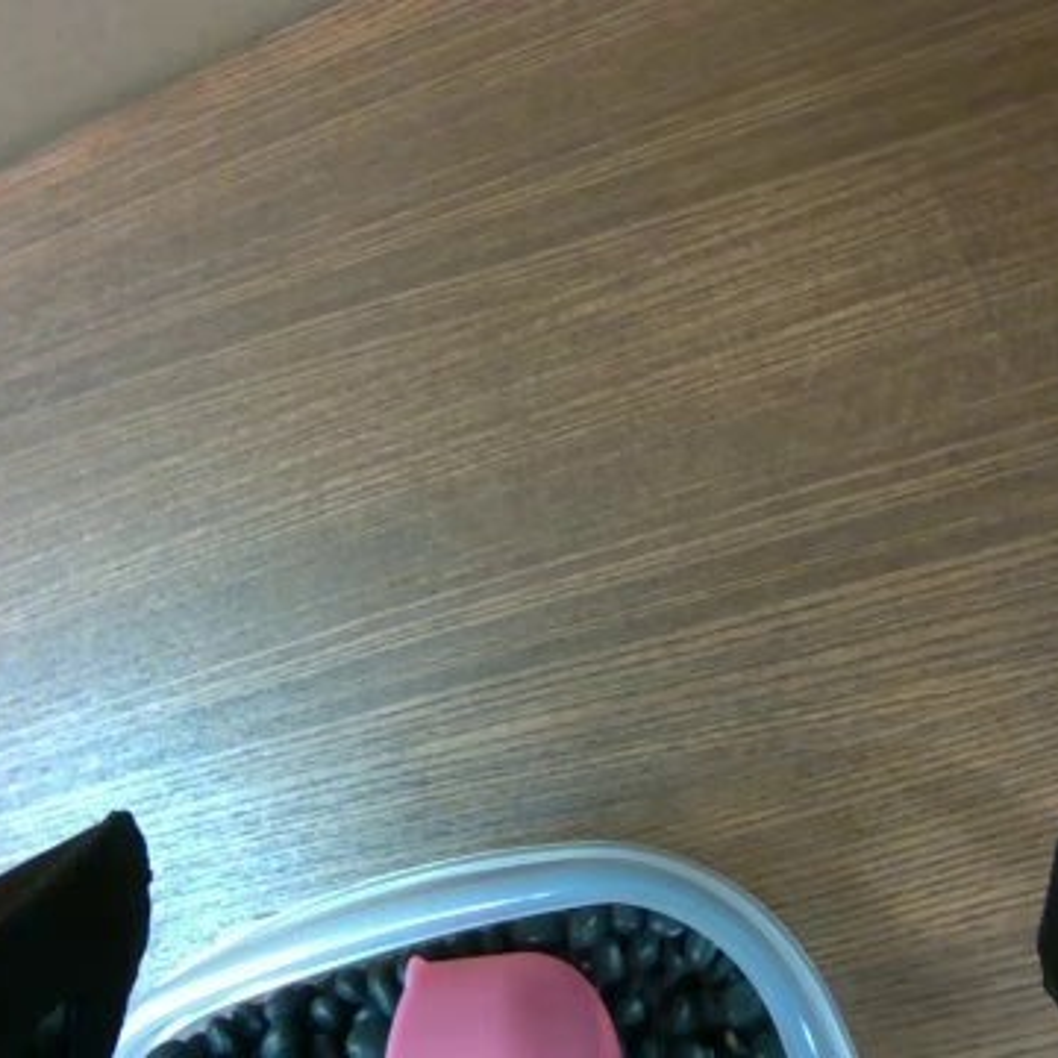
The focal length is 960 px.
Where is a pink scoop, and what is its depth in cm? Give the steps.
Pixel: (498, 1003)
Edges: (401, 1005), (603, 1005)
Span in the image = 603 - 401 = 202 px
Actual span ~ 4.1 cm
Depth = focal length * actual span / span in the image = 960 * 4.1 / 202 = 19.5 cm
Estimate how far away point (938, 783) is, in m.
0.233
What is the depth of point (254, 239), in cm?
31.9
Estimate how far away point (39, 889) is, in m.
0.077
